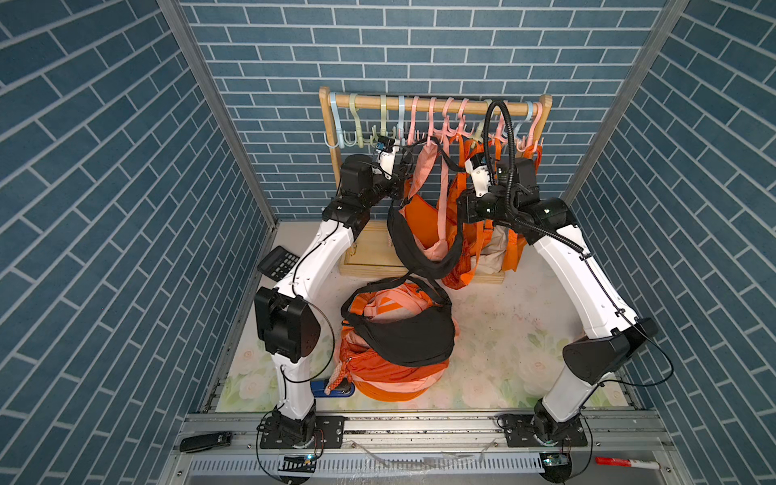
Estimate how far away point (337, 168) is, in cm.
83.7
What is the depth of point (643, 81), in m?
0.827
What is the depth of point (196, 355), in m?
0.807
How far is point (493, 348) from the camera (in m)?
0.899
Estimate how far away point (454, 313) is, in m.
0.969
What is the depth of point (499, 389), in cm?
82.6
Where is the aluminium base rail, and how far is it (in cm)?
(624, 450), 77.3 cm
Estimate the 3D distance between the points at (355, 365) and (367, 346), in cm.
5.2
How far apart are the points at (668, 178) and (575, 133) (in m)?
0.322
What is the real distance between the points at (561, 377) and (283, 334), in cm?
53.6
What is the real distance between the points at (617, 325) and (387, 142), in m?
0.540
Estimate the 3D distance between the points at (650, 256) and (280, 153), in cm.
116.4
